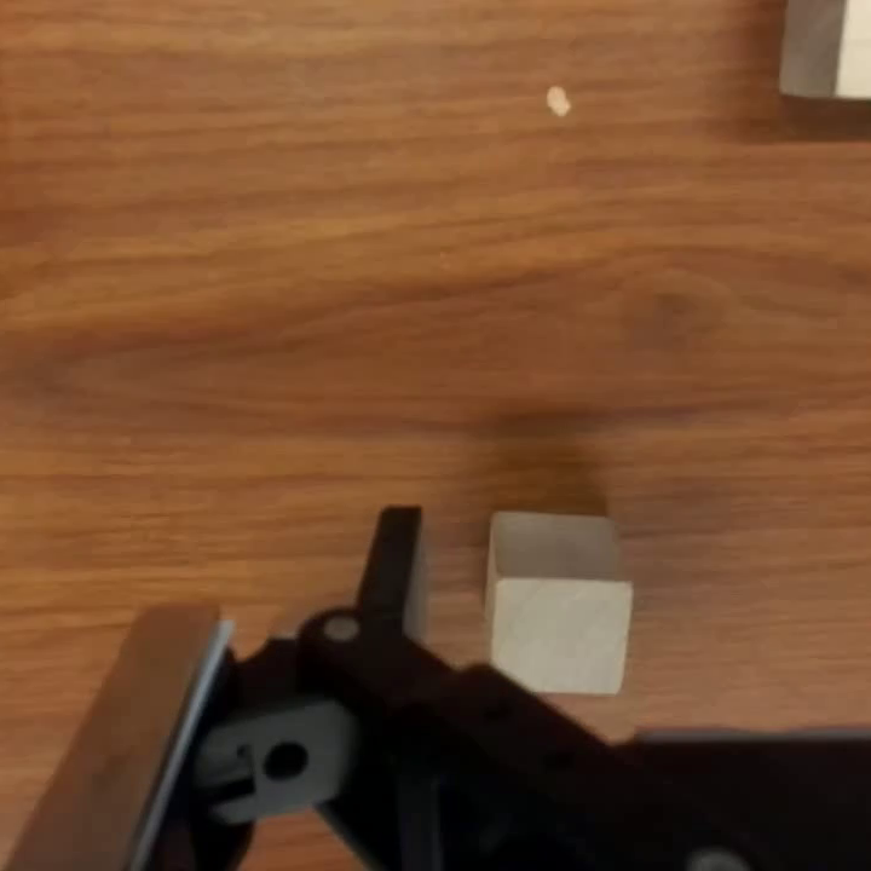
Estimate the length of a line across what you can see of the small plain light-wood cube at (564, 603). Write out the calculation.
Physical size ≈ 3.0 cm
Edges: (485, 599), (632, 607)
Size in pixels = √((632 − 485)² + (607 − 599)²) = 147 px
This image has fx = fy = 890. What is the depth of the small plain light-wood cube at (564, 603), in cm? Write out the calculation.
Depth = focal length × physical size ÷ size in pixels = 890 × 3.0 ÷ 147 = 18.2 cm
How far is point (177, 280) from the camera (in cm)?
18.5
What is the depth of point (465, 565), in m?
0.211
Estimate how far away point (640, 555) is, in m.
0.213
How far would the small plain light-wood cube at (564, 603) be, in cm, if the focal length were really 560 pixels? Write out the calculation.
Depth = focal length × physical size ÷ size in pixels = 560 × 3.0 ÷ 147 = 11.4 cm
